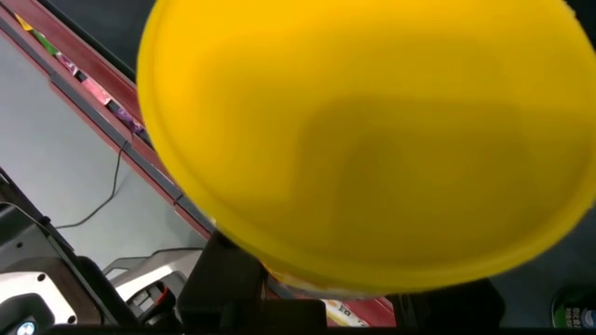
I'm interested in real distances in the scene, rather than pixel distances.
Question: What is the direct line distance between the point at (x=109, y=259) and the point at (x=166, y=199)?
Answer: 29.5 centimetres

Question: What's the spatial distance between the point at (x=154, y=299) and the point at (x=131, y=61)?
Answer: 88.6 centimetres

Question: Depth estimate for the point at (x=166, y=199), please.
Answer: 115.1 centimetres

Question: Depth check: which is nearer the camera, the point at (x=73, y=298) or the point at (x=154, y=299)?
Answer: The point at (x=73, y=298)

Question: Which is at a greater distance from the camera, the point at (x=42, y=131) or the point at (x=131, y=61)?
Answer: The point at (x=42, y=131)

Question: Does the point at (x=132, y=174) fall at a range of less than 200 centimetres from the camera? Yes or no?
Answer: Yes

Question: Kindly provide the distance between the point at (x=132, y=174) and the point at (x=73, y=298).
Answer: 95.3 centimetres

